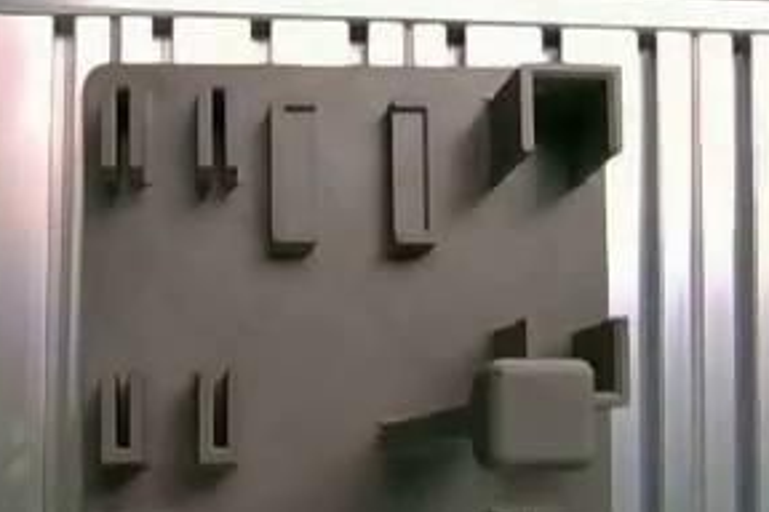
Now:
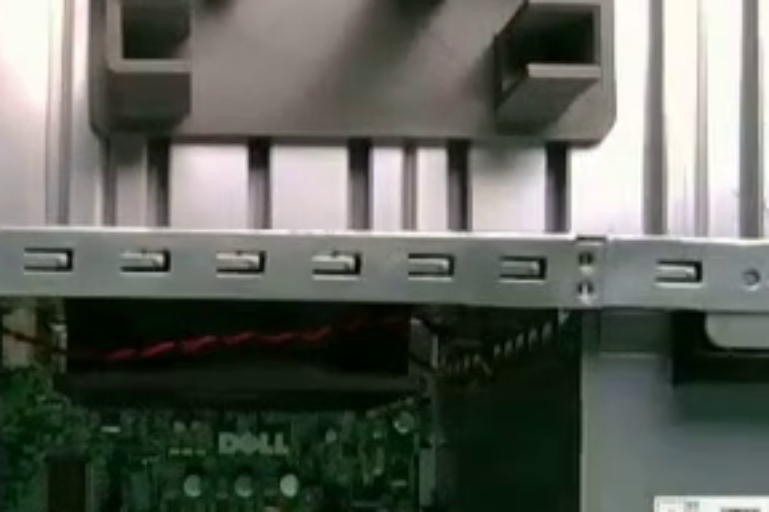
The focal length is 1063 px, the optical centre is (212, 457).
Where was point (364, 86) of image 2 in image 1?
out of view
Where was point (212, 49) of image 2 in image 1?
out of view
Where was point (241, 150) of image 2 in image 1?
out of view
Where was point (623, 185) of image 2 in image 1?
out of view
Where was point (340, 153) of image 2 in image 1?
out of view
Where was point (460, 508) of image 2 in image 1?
out of view
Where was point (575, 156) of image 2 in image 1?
out of view
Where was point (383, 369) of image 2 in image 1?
out of view
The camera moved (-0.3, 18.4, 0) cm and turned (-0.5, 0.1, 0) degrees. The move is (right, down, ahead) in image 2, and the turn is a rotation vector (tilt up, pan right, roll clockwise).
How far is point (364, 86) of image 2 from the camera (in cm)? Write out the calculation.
Same point in image 1: out of view, so can't triangulate
Estimated depth ≈ 41.4 cm
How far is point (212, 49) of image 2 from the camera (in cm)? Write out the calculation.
Same point in image 1: out of view, so can't triangulate
Estimated depth ≈ 41.2 cm
